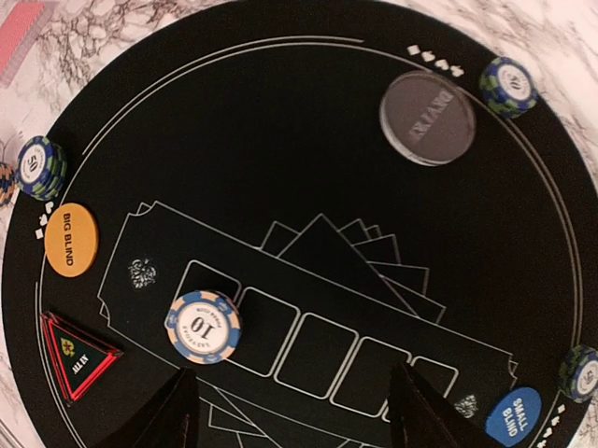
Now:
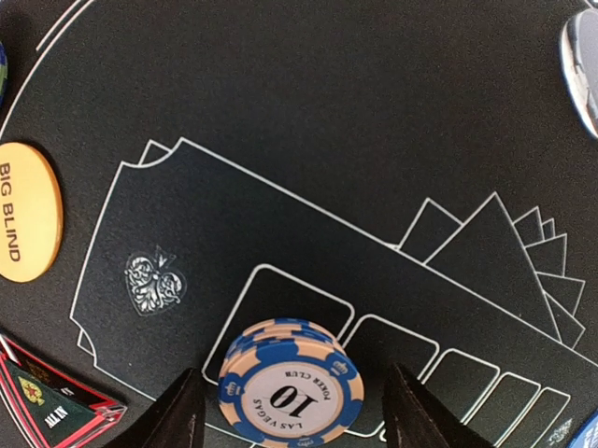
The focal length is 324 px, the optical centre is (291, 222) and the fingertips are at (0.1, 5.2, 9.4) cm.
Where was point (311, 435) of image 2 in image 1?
[214, 353]
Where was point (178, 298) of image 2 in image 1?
[154, 280]
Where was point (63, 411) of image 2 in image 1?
[85, 358]
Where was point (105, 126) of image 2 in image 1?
[120, 195]
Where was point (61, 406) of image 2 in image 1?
[85, 354]
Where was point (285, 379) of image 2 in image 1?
[197, 313]
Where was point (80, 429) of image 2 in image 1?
[95, 369]
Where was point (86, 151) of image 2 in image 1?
[110, 207]
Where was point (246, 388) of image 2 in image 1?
[178, 318]
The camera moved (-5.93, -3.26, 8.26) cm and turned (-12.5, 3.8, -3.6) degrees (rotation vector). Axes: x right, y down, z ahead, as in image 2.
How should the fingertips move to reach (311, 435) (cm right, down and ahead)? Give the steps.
Same point in image 1: (214, 353)
Lens distortion: too large to triangulate
Estimated depth ≈ 8.1 cm
Right of the camera ≈ 0.6 cm
Down from the camera ≈ 6.3 cm
Offset = (right, down, depth) - fingertips = (0.6, 6.3, 8.1) - (0.1, 5.2, 9.4) = (0.5, 1.1, -1.3) cm
Is that point where the fingertips would close? yes
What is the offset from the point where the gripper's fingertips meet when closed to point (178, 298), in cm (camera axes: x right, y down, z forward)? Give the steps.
Same point in image 1: (154, 280)
Lens distortion: small
Corrected for the turn = (154, 280) rotated by (12.5, -3.8, 3.6) degrees = (129, 200)
Disparity in y = 200 - 298 = -98 px
Pixels from centre = 200 - 222 = -22 px
Depth = (focal length · move down - pixels from centre · move ahead) / disparity = (324 · (-3.26) - (-22) · 8.26) / (-98) = (-1056.24 - (-181.72)) / (-98) = -874.52 / (-98) = 8.9 cm
Right of the camera ≈ -3.3 cm
Down from the camera ≈ 2.2 cm
Offset = (right, down, depth) - fingertips = (-3.3, 2.2, 8.9) - (0.1, 5.2, 9.4) = (-3.4, -3.0, -0.5) cm
Is that point where the fingertips would close? no
